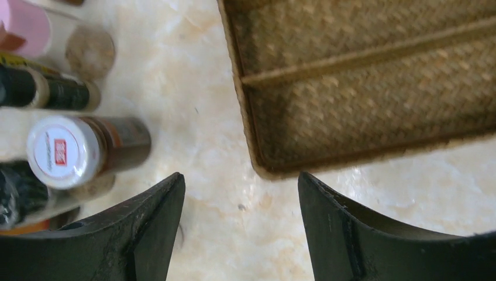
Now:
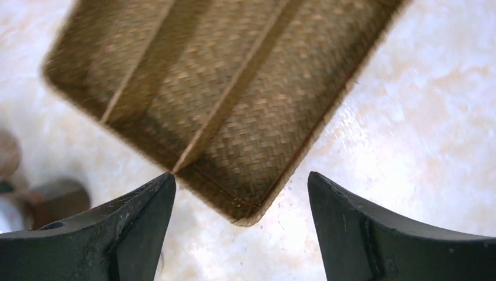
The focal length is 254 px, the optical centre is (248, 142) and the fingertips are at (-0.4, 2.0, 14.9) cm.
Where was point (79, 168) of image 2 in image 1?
[157, 122]
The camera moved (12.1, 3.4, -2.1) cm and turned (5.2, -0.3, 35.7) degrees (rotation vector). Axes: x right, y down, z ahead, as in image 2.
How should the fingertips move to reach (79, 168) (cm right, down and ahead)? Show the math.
In image 1: (157, 122)
Lens distortion: small
With the camera's turn undone = (157, 122) rotated by (-5.2, 0.3, -35.7) degrees = (170, 200)
Shift in x = 170 − 79 = 91 px
Pixels from centre = 170 − 248 = -78 px
Depth = (focal length × move right − pixels from centre × move ahead) ÷ shift = (254 × 12.1 − (-78) × (-2.1)) ÷ 91 = (3073.4 − 163.8) ÷ 91 = 2909.6 ÷ 91 = 32.0 cm
Right of the camera ≈ -21.5 cm
Down from the camera ≈ 3.3 cm
Offset = (right, down, depth) − fingertips = (-21.5, 3.3, 32.0) − (-0.4, 2.0, 14.9) = (-21.1, 1.3, 17.1) cm
Between the fingers? no
